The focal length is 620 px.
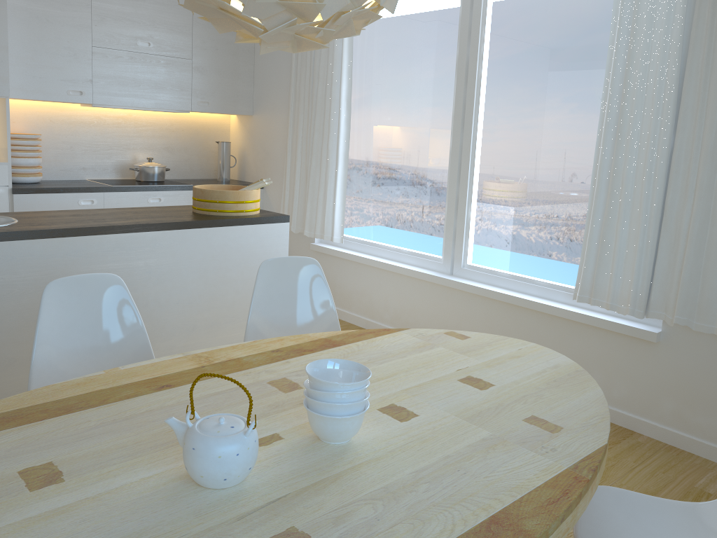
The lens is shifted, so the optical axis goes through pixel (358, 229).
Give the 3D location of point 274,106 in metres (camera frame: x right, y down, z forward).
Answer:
(-0.72, -1.06, 5.30)

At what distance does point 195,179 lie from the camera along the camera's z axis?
5622 mm

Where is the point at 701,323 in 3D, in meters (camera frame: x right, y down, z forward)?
(1.56, 0.42, 2.81)

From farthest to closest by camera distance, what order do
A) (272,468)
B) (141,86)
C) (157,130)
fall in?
1. (157,130)
2. (141,86)
3. (272,468)

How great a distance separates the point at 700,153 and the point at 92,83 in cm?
402

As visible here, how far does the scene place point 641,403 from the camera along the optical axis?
123 inches

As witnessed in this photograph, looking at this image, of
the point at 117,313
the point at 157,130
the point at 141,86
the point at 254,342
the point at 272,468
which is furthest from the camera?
the point at 157,130

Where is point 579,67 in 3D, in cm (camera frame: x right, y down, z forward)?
(120, -88, 336)

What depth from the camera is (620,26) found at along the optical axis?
3.02m

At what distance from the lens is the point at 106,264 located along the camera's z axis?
2.84 meters

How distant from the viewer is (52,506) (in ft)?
3.64

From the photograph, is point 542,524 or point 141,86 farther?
point 141,86

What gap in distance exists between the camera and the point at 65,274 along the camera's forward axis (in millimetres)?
2725

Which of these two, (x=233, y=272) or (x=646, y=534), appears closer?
(x=646, y=534)

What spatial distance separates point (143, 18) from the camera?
4.78 meters

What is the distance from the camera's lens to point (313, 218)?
4806 millimetres

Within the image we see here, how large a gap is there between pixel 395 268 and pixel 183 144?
2.46 metres

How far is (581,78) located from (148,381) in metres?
2.73

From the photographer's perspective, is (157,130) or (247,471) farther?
(157,130)

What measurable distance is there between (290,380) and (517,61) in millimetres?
2625

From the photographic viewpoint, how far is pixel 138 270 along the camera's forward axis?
295 centimetres

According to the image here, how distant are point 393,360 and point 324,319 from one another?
728mm

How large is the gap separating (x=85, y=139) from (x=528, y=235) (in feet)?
11.7
